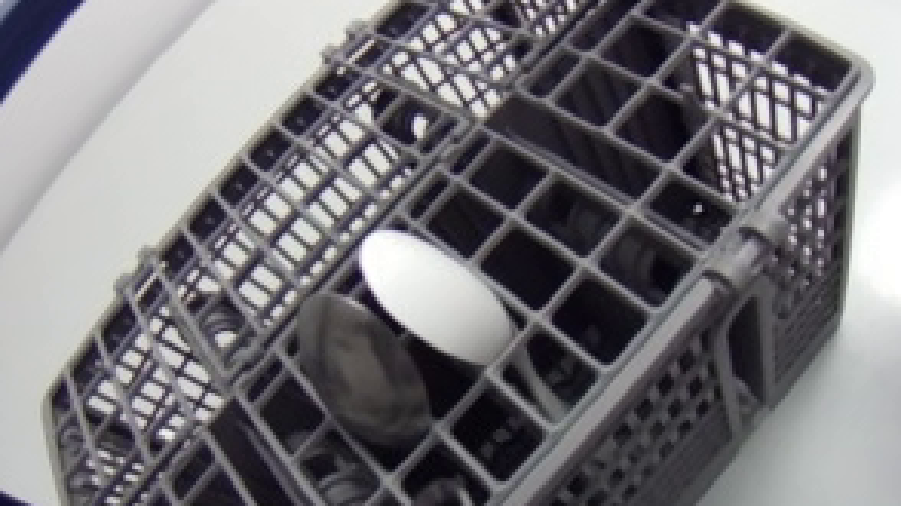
Laying a cloth over one half of the frame, left or right, which half leaves the part of the basket near x=596, y=130 uncovered?
A: left B: right
A
To drop the basket near x=596, y=130 out of the shot soonest, which way should the camera pan, left or right?
A: right B: left
B
